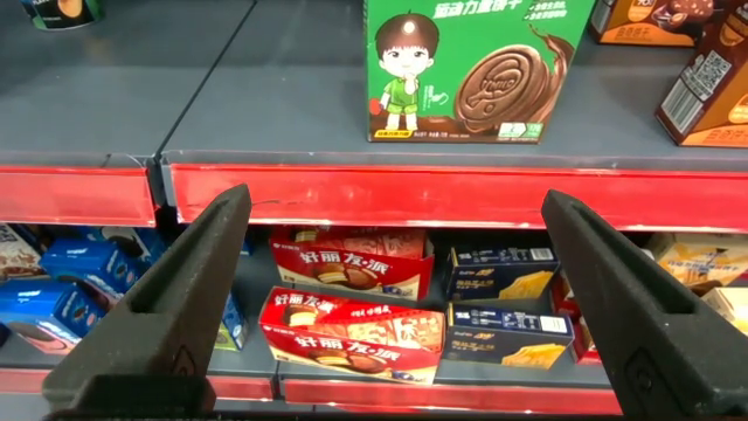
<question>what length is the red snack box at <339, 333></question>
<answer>0.232 metres end to end.</answer>
